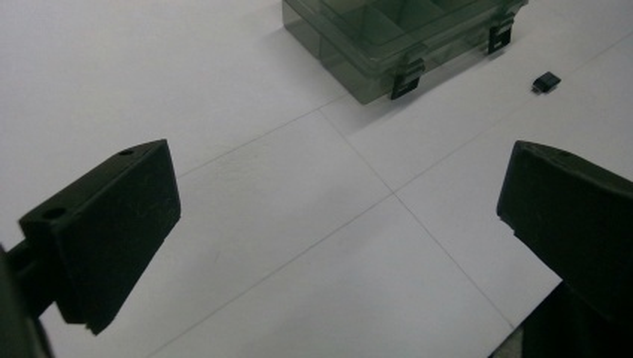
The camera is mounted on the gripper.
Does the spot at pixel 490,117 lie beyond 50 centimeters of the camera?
No.

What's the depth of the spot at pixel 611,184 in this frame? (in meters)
Approximately 0.064 meters.

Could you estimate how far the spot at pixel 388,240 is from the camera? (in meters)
Approximately 0.211 meters.

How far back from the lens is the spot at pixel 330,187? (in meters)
Approximately 0.229 meters.

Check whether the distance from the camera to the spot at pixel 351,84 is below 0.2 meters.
No.

